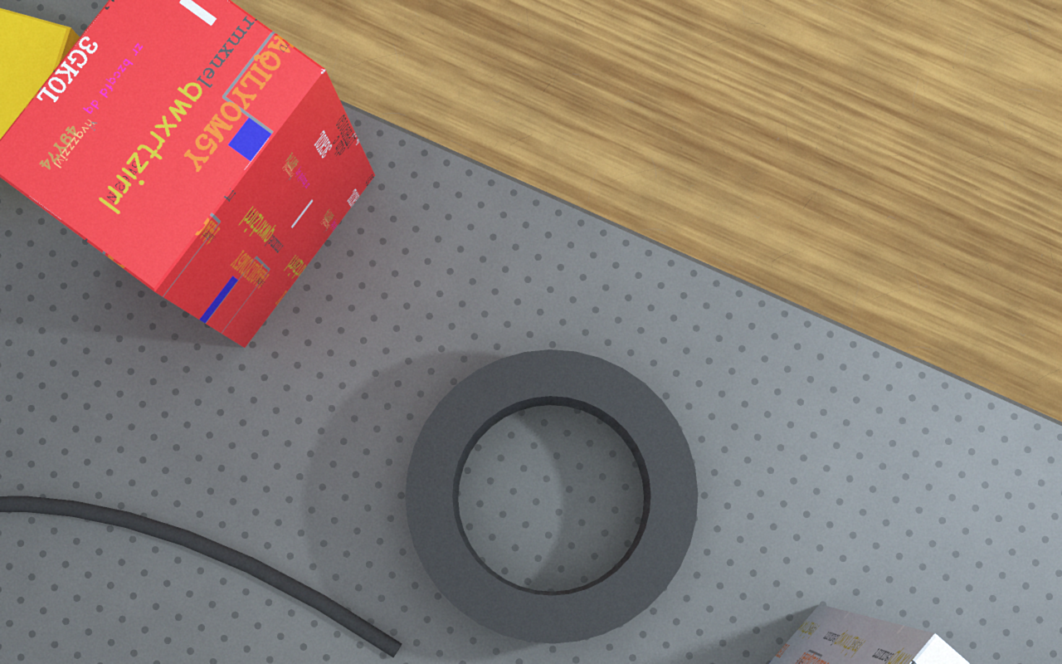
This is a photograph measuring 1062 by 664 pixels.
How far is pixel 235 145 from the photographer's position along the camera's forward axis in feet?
1.84

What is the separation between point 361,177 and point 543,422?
12.5 cm

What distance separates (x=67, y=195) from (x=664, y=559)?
26.1 cm

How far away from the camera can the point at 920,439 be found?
0.72m

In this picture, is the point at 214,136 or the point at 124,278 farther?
the point at 124,278

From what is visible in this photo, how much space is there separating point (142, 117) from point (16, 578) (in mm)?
244

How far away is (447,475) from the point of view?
26.43 inches

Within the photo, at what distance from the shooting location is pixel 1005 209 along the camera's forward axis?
1509mm

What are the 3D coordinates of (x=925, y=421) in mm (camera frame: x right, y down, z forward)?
(162, 37, 720)

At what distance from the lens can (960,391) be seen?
72.2cm

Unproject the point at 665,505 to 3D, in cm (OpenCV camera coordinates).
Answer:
(5.1, 6.6, 66.9)

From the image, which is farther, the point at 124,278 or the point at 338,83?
the point at 338,83

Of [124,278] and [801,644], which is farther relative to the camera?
[124,278]

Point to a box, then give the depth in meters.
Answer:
[192, 155], 0.561 meters

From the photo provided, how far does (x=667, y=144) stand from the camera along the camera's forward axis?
1.52 meters

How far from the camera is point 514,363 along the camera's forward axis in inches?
26.62

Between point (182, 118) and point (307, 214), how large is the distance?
0.11 metres

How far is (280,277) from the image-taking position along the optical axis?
699 mm
